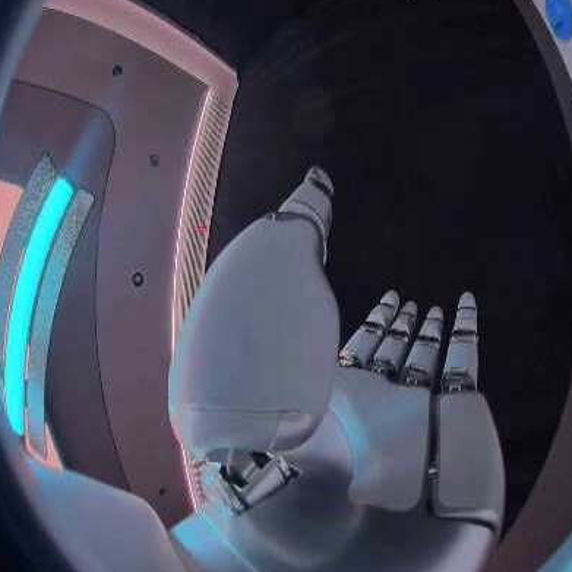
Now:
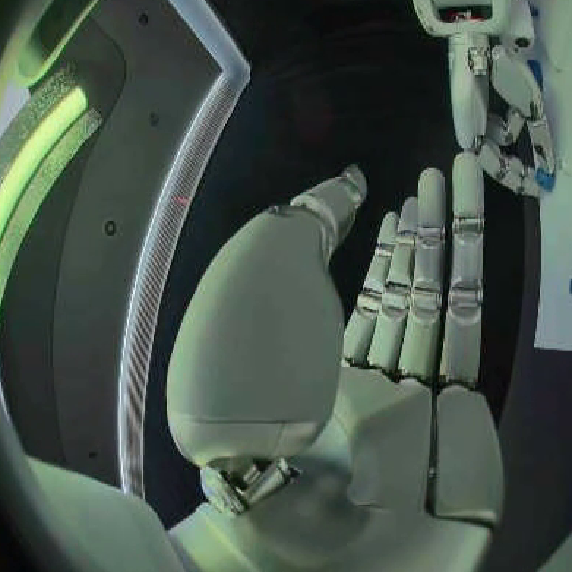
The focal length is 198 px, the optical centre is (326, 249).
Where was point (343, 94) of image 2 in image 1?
[336, 68]
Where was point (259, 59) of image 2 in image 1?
[243, 60]
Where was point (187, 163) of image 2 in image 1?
[197, 189]
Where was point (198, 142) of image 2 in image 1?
[202, 166]
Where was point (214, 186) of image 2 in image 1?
[227, 204]
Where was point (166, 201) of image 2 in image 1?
[185, 233]
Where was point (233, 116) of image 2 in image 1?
[230, 128]
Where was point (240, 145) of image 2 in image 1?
[243, 155]
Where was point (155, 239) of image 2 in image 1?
[182, 272]
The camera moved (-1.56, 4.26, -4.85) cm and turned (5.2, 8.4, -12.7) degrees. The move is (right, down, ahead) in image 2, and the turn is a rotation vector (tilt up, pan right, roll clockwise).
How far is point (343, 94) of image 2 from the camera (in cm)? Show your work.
In image 1: (336, 68)
Lens distortion: too large to triangulate
Estimated depth ≈ 82.5 cm
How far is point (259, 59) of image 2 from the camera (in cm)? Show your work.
In image 1: (243, 60)
Lens distortion: too large to triangulate
Estimated depth ≈ 124.5 cm
